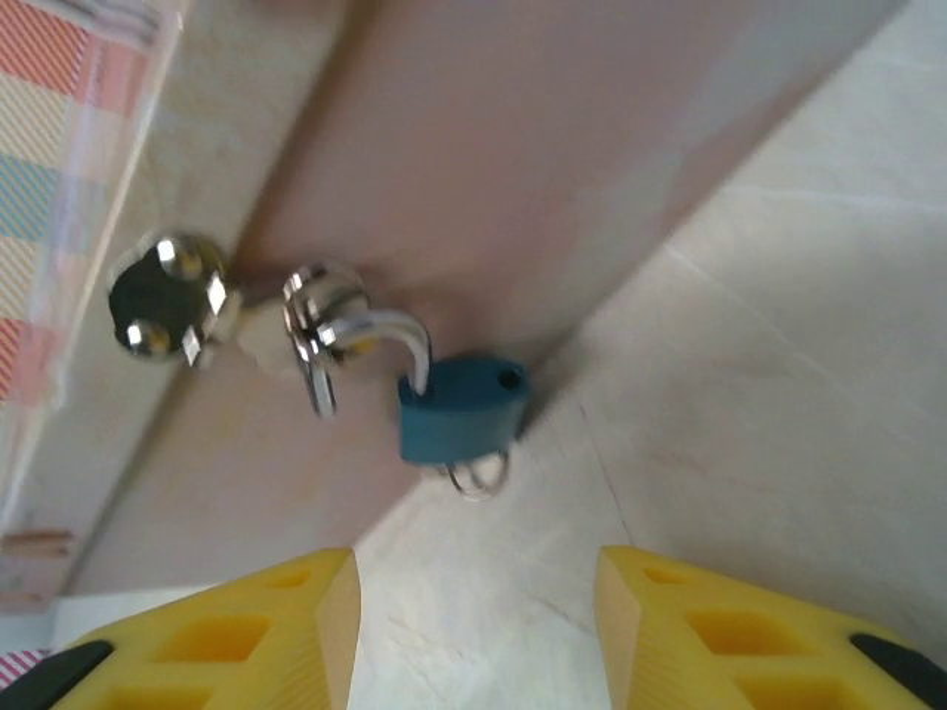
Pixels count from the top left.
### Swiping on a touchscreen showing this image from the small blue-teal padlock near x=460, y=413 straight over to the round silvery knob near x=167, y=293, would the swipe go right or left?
left

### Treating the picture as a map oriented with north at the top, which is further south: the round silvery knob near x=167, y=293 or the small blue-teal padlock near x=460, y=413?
the small blue-teal padlock

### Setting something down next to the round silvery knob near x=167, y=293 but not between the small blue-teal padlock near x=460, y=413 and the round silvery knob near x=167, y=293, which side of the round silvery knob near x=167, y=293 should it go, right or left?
left

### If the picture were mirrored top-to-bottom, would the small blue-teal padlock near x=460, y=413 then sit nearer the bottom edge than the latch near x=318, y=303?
no

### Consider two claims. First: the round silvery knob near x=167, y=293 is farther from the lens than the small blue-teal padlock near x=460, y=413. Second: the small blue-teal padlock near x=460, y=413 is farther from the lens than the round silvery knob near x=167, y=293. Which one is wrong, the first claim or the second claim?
the first claim

